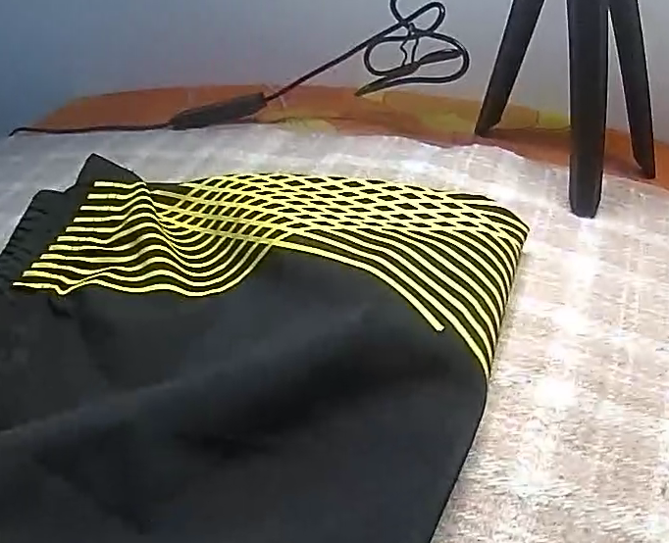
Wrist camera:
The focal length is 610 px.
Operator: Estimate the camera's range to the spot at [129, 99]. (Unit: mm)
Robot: 507 millimeters
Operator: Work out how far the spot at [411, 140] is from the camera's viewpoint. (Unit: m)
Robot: 0.338 meters
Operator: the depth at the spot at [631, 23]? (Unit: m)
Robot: 0.274 meters
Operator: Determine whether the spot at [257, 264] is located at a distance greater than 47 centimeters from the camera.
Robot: no
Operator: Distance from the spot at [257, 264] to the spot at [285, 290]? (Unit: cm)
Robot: 2.4 centimeters
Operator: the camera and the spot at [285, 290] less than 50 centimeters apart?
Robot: yes
